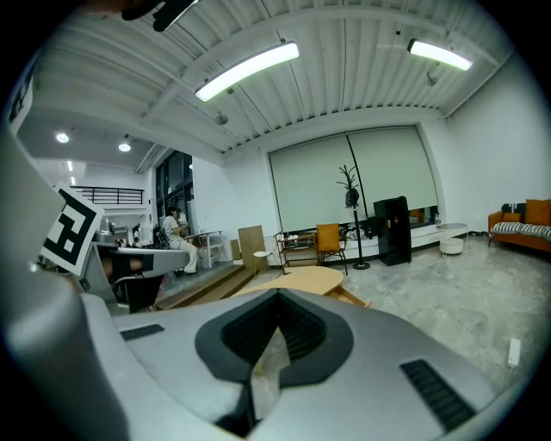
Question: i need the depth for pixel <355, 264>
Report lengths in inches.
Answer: Its depth is about 80.4 in.

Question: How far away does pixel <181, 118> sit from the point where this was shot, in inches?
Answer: Looks like 57.0 in.

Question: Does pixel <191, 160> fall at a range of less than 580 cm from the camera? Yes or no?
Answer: Yes

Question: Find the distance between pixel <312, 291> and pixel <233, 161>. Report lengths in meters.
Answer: approx 3.153 m

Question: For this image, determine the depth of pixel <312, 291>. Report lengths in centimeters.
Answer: Looks like 86.0 cm.

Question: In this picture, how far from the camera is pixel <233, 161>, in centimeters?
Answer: Close to 289.6 cm.

